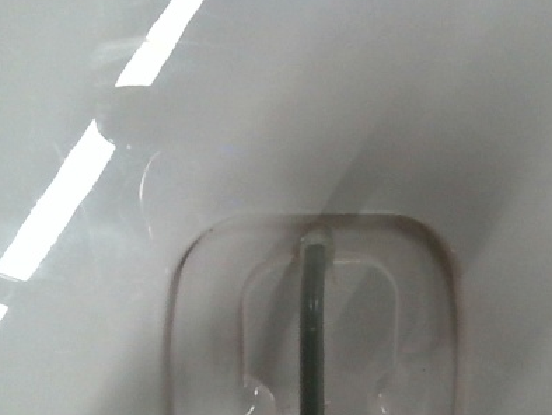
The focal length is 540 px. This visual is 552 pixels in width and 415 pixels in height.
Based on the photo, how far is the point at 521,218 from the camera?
17.8cm

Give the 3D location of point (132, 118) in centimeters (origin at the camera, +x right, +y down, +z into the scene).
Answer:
(-4.2, -2.6, 17.2)

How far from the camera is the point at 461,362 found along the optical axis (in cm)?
18.8

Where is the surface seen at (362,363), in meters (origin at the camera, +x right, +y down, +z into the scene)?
(0.031, 0.056, 0.189)

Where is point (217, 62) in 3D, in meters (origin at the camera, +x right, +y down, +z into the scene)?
(-0.017, -0.043, 0.169)

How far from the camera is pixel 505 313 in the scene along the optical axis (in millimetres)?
184

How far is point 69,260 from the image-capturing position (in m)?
0.177

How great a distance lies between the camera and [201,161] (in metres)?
0.177

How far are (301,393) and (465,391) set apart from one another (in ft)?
0.242

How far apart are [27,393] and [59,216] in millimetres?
58

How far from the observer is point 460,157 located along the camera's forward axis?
0.175 meters

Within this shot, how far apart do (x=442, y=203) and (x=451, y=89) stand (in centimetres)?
3.8

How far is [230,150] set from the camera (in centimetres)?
17.6

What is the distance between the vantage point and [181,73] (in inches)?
6.67

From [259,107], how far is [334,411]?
10.9 cm

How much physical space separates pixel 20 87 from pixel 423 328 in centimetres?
14.6

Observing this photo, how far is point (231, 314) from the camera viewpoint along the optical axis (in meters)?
0.187

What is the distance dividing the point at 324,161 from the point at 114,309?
3.28 inches
